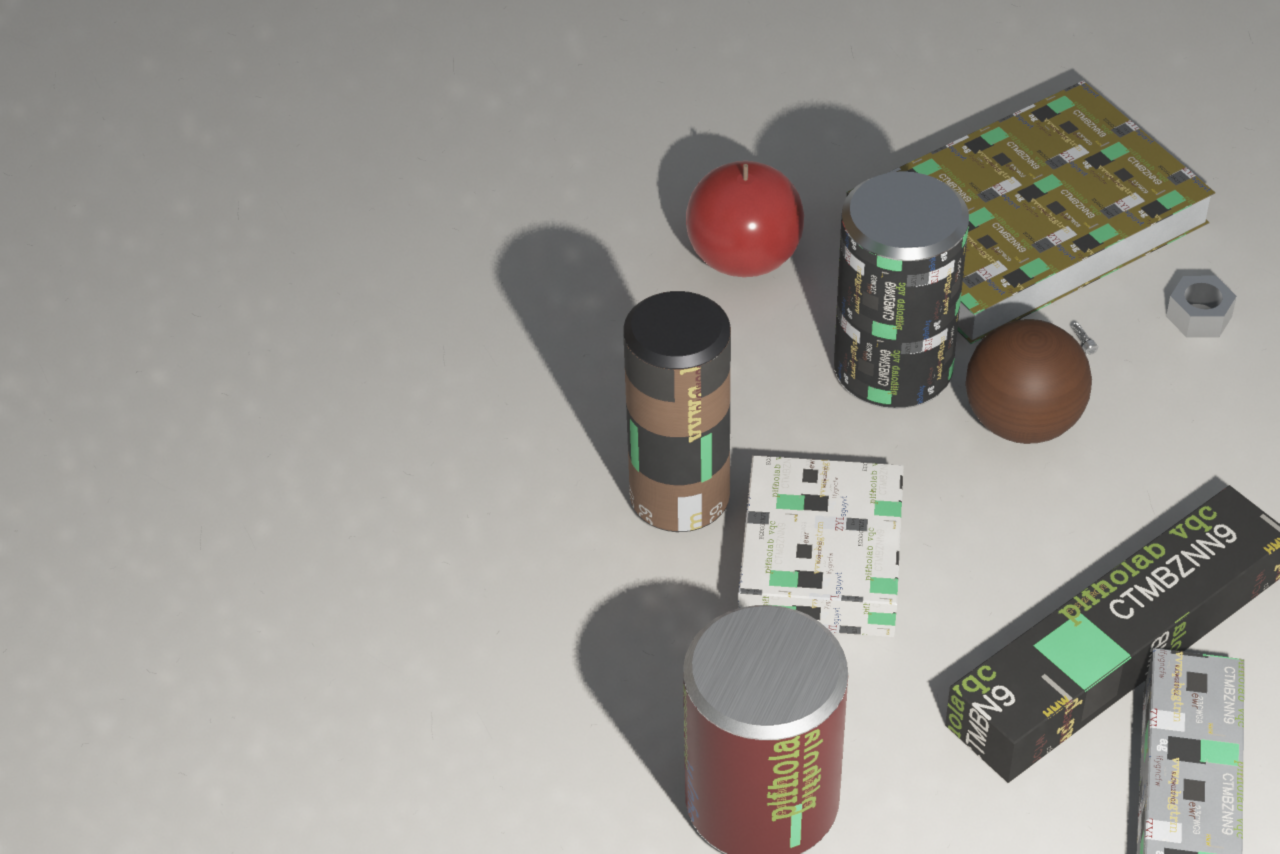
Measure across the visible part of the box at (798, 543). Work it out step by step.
Physical size ≈ 7.8 cm
Endpoints: (744, 540), (899, 551)
Size in the image = √((899 − 744)² + (551 − 540)²) = 155 px
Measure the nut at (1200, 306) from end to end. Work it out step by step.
Physical size ≈ 3.6 cm
Endpoints: (1168, 306), (1233, 306)
Size in the image = 1233 − 1168 = 65 px
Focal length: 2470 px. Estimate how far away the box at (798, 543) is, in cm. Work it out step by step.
Distance from the camera = focal length × physical size ÷ size in the image = 2470 × 7.8 ÷ 155 = 124.3 cm
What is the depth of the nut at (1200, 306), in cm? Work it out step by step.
Distance from the camera = focal length × physical size ÷ size in the image = 2470 × 3.6 ÷ 65 = 136.8 cm
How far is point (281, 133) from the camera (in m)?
1.51
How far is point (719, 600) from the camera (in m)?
1.27
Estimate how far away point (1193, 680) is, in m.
1.18
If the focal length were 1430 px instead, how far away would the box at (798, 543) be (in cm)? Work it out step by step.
Distance from the camera = focal length × physical size ÷ size in the image = 1430 × 7.8 ÷ 155 = 72.0 cm
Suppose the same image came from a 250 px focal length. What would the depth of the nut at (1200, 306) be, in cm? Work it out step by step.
Distance from the camera = focal length × physical size ÷ size in the image = 250 × 3.6 ÷ 65 = 13.8 cm
